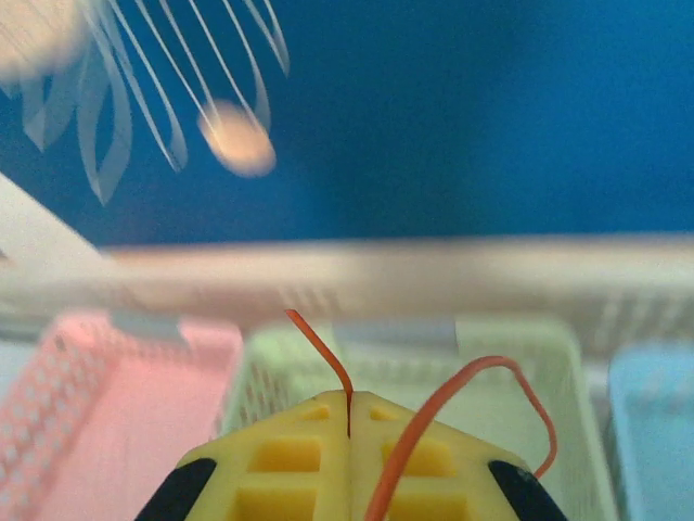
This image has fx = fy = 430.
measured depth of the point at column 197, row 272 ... 0.337 metres
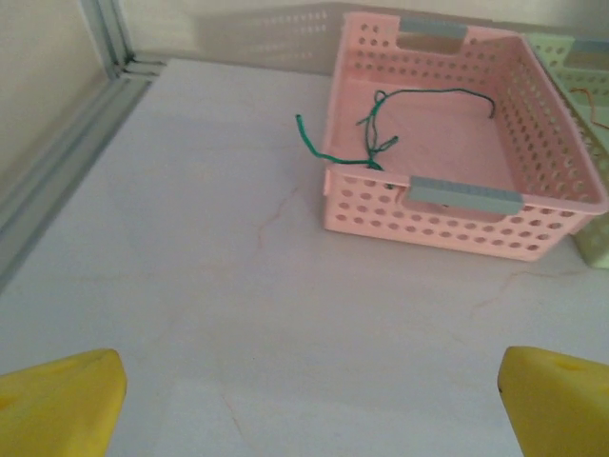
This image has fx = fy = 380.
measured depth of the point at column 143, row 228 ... 0.327 metres
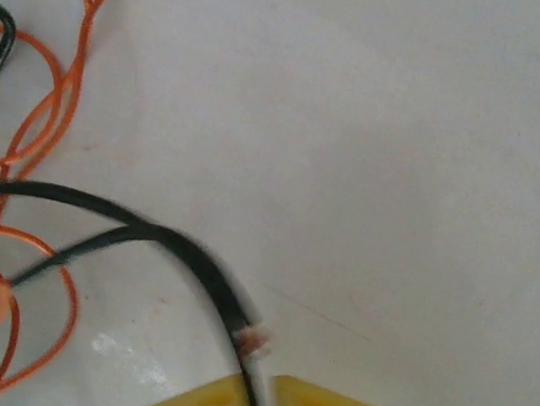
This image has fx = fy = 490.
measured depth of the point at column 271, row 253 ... 0.113 metres
